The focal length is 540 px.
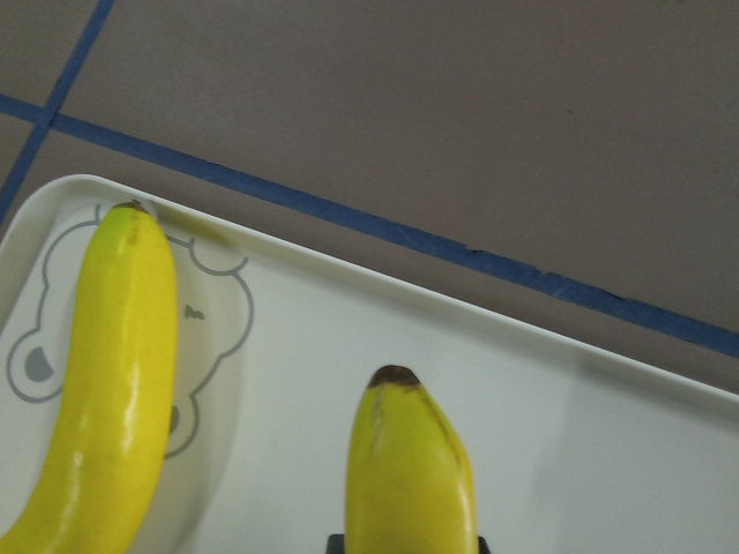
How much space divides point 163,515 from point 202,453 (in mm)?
30

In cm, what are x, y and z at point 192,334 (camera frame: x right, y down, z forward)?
(-8.2, 2.5, 24.7)

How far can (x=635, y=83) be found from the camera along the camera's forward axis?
0.245 m

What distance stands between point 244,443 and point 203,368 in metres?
0.038

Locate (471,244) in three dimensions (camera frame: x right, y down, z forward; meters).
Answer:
(0.045, -0.016, 0.238)

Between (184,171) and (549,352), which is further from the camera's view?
(184,171)

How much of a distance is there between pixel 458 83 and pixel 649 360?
5.95 inches

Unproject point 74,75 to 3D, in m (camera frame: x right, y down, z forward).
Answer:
(-0.165, -0.114, 0.298)

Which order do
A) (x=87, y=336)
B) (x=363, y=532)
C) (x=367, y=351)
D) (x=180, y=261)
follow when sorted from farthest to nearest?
(x=180, y=261) → (x=367, y=351) → (x=87, y=336) → (x=363, y=532)

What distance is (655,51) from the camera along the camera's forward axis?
24.7cm

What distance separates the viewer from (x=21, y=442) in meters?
0.247

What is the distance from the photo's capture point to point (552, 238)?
0.233m

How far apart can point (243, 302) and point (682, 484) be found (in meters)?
0.193

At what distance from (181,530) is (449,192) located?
18.7 cm

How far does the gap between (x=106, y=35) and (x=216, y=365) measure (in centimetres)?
20.3

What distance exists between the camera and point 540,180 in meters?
0.241

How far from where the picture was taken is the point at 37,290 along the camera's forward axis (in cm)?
26.2

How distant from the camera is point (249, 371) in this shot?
9.38 inches

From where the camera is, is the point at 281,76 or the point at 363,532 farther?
the point at 281,76

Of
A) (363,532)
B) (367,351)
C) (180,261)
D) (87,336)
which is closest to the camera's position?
(363,532)

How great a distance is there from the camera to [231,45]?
0.286 metres

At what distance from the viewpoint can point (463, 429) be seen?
8.55 inches

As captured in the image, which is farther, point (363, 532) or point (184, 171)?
point (184, 171)
